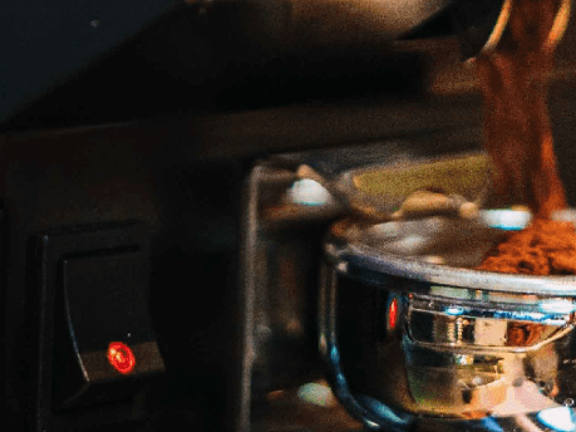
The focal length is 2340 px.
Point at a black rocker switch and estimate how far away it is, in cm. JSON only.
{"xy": [103, 328], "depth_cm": 39.9}
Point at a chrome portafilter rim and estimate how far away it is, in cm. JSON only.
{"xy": [523, 334], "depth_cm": 38.7}
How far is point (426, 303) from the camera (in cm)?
39.2
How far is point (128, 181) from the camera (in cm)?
40.8
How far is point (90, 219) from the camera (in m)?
0.403
